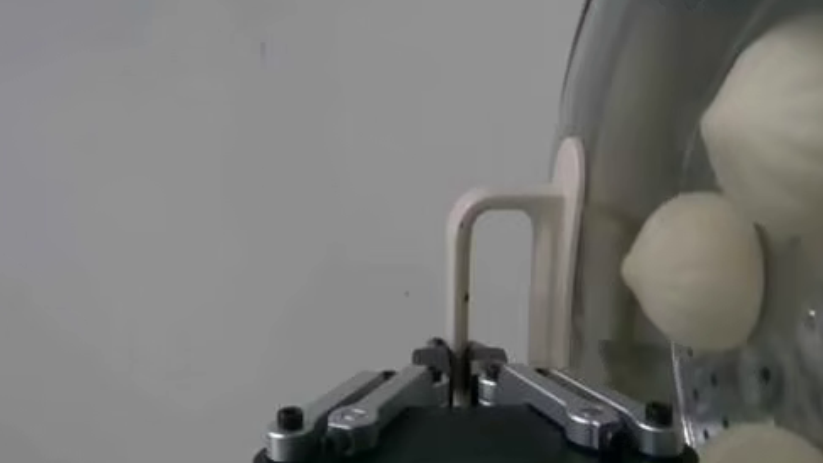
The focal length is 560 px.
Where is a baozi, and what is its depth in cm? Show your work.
Pixel: (695, 259)
Edges: (648, 218), (754, 325)
Apparent span = √((754 - 648)² + (325 - 218)²) = 151 px
Actual span ≈ 6.8 cm
Depth = focal length · actual span / apparent span = 560 · 6.8 / 151 = 25.2 cm
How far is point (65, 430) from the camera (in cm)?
56.2
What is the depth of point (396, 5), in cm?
49.7
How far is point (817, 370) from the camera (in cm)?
22.4
